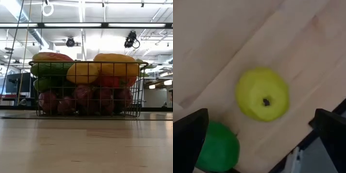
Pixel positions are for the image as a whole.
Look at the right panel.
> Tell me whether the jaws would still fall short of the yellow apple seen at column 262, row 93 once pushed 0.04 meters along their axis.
Yes
